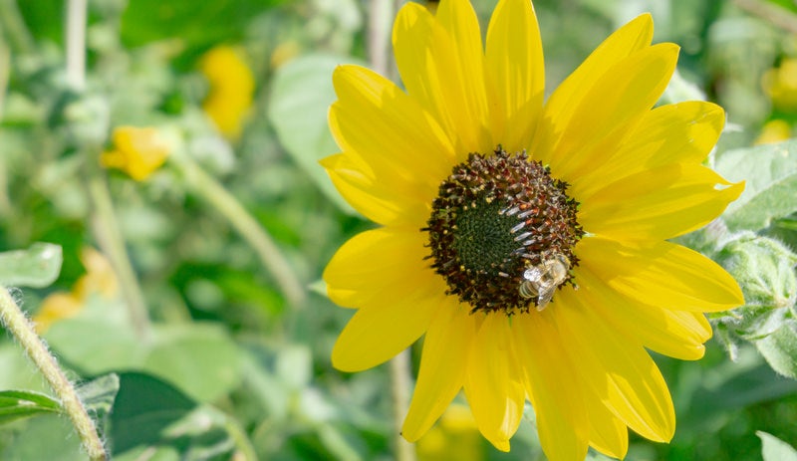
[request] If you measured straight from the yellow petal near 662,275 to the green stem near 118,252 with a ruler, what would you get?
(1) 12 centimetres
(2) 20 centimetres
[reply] (2) 20 centimetres
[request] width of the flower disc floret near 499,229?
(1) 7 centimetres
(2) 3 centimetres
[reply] (2) 3 centimetres
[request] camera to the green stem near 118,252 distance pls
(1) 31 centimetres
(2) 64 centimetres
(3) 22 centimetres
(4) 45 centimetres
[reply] (4) 45 centimetres
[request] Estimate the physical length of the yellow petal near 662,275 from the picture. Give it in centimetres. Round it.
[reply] 4 centimetres.
